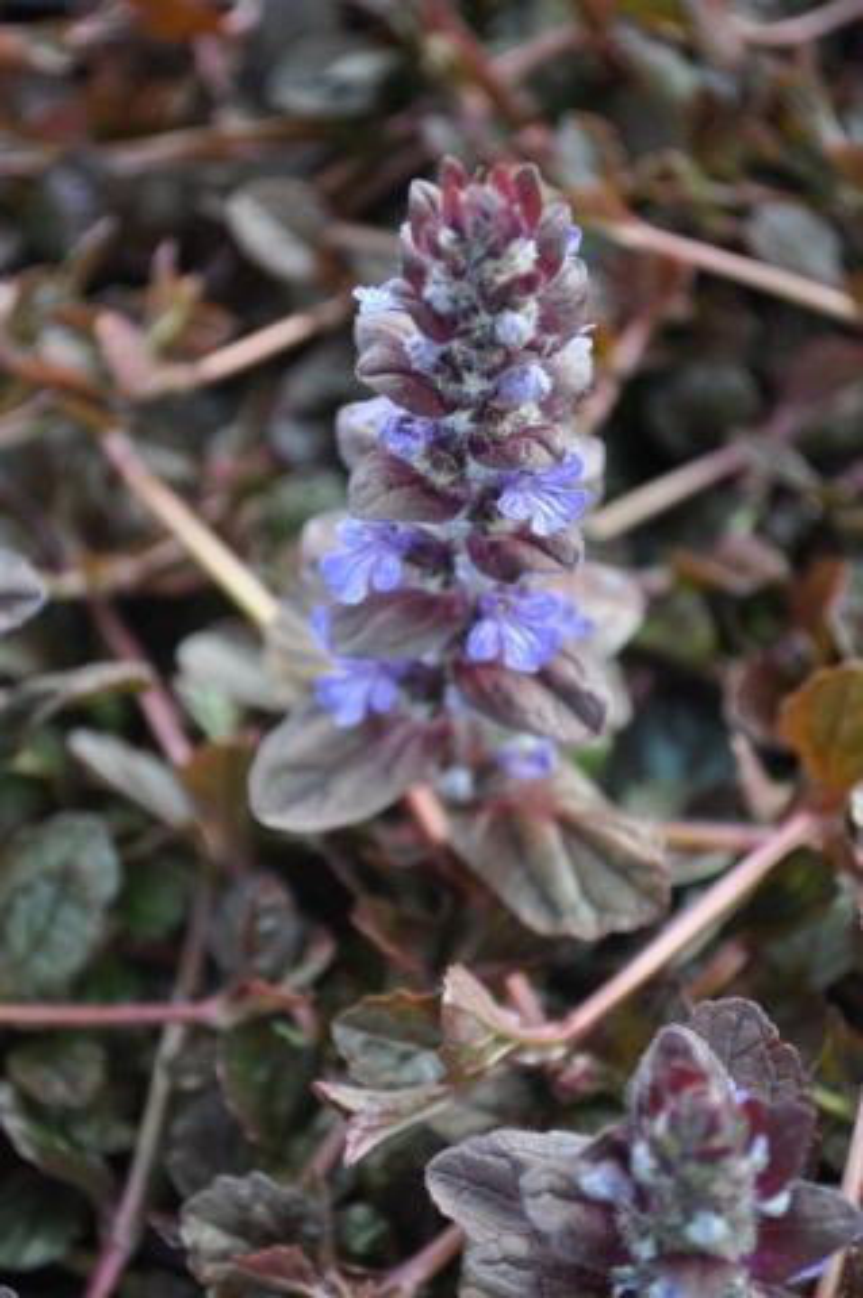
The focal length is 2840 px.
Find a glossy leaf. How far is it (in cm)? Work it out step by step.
Location: (336, 772)
Edge pixels: (250, 793), (439, 744)
Size in the image = √((439 - 250)² + (793 - 744)²) = 195 px
Physical size ≈ 2.2 cm
Depth = focal length × physical size / size in the image = 2840 × 2.2 / 195 = 32.0 cm
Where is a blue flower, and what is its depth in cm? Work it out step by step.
Location: (523, 628)
Edge pixels: (469, 636), (582, 617)
Size in the image = √((582 - 469)² + (636 - 617)²) = 115 px
Physical size ≈ 1.2 cm
Depth = focal length × physical size / size in the image = 2840 × 1.2 / 115 = 29.6 cm
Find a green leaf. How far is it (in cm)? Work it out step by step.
Location: (564, 858)
Edge pixels: (453, 815), (666, 899)
Size in the image = √((666 - 453)² + (899 - 815)²) = 229 px
Physical size ≈ 2.6 cm
Depth = focal length × physical size / size in the image = 2840 × 2.6 / 229 = 32.2 cm
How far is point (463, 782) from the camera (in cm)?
33.0
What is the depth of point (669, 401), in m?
0.398
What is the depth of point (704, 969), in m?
0.333
